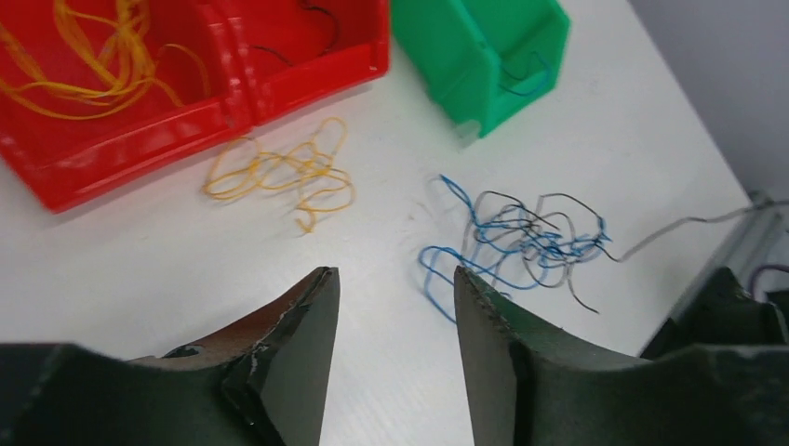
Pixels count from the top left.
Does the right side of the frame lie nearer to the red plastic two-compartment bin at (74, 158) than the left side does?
no
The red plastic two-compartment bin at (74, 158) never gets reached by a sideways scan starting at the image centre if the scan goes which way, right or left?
right
